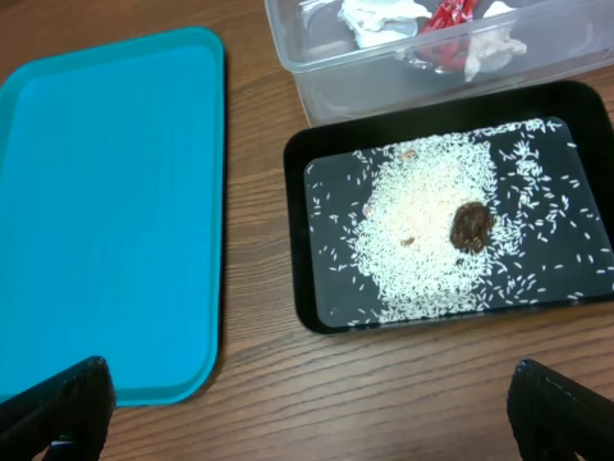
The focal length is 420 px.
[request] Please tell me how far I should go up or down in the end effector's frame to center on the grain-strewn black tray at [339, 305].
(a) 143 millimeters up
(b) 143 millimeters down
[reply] (b)
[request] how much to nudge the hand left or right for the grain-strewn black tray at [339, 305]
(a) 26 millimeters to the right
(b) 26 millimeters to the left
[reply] (a)
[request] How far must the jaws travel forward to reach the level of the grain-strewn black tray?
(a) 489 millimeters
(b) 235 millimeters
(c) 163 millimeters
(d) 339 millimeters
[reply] (b)
